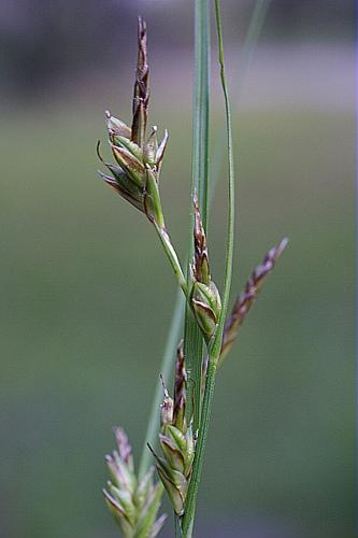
> From this photo, how wide is the drooping spikelet located at (135, 144)? Answer in a sentence.
Measured across, the drooping spikelet located at (135, 144) comes to 7 millimetres.
> Need the drooping spikelet located at (135, 144)'s length. Answer in a sentence.
The span of the drooping spikelet located at (135, 144) along its longest direction is 21 millimetres.
> The drooping spikelet located at (135, 144) is how far from the camera? Answer in a sentence.
The depth at the drooping spikelet located at (135, 144) is 107 millimetres.
